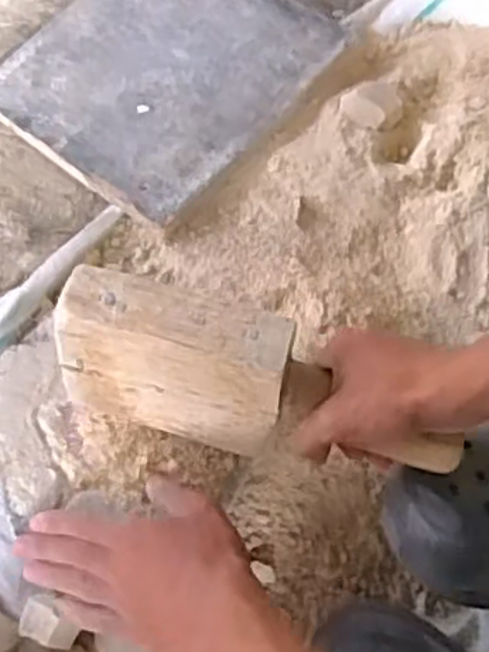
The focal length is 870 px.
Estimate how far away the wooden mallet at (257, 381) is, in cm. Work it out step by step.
Edges: (54, 322), (463, 448)
Real size ≈ 26.5 cm
Apparent size = √((463 - 54)² + (448 - 322)²) = 428 px
Distance = focal length × real size / apparent size = 870 × 26.5 / 428 = 53.9 cm
